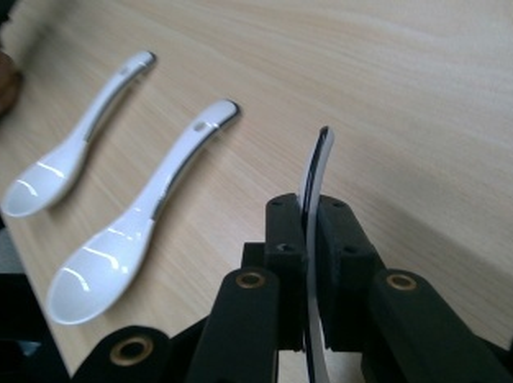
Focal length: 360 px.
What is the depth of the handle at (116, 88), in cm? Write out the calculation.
Actual size ≈ 7.2 cm
Edges: (75, 138), (147, 51)
Size in pixels = √((147 − 75)² + (138 − 51)²) = 113 px
Distance = focal length × actual size ÷ size in pixels = 360 × 7.2 ÷ 113 = 22.9 cm
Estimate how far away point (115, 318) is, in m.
0.18
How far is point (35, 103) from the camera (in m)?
0.30
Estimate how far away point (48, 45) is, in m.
0.32
